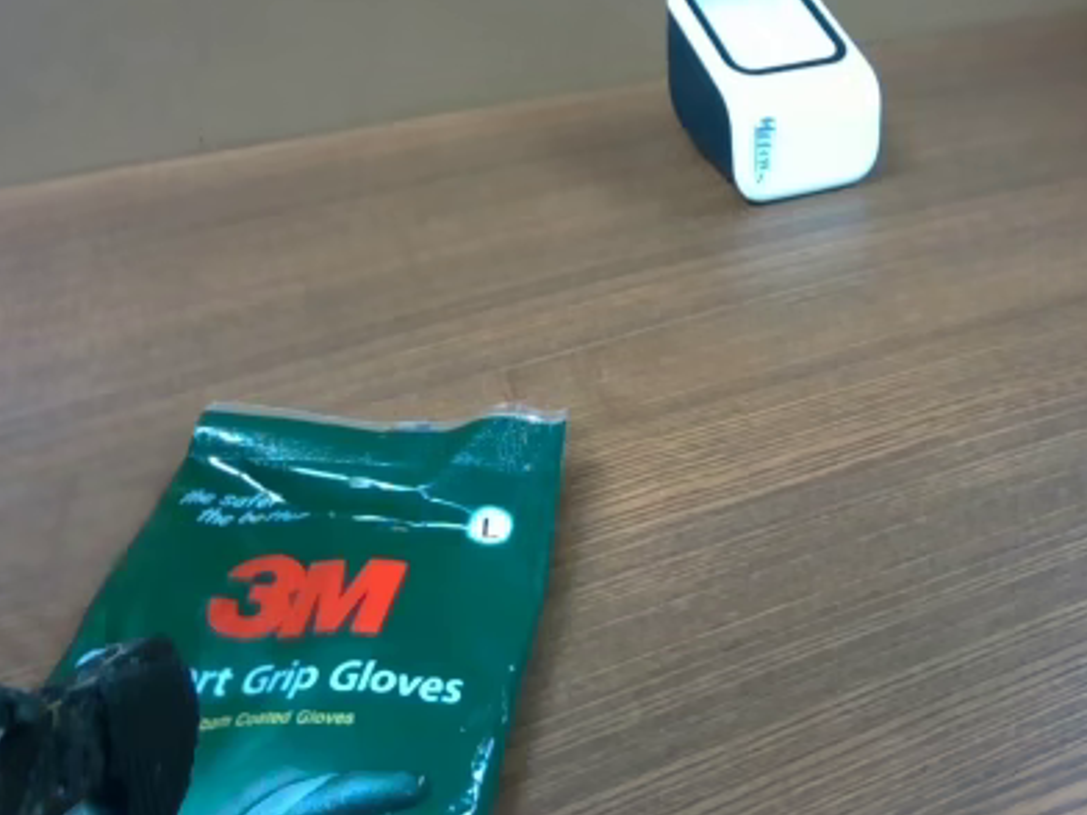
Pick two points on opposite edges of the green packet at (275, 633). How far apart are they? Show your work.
Physical span ≈ 13.6 cm
Edge pixels: (79, 632), (531, 636)
Apparent span = sqrt((531 - 79)^2 + (636 - 632)^2) = 452 px
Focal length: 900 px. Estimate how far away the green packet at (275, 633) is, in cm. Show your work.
Depth = focal length * physical span / apparent span = 900 * 13.6 / 452 = 27.1 cm
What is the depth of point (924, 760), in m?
0.243
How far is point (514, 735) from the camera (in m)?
0.251
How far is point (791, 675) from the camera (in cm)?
26.4
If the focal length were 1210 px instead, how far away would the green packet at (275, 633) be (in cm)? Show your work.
Depth = focal length * physical span / apparent span = 1210 * 13.6 / 452 = 36.4 cm
